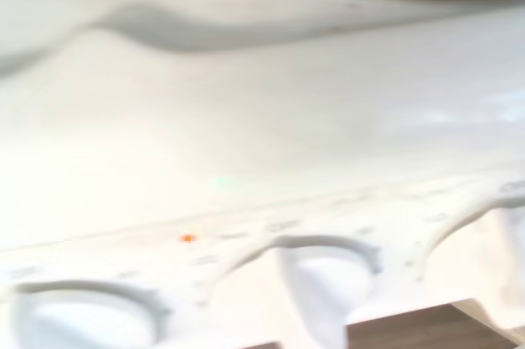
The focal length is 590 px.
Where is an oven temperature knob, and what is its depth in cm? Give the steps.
Position in the image: (82, 337)
Edges: (12, 341), (157, 341)
Size in the image = 157 − 12 = 145 px
True size ≈ 4.2 cm
Depth = focal length × true size ÷ size in the image = 590 × 4.2 ÷ 145 = 17.1 cm
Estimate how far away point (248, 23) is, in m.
0.154
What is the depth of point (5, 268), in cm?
15.7
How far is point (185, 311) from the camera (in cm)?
18.9
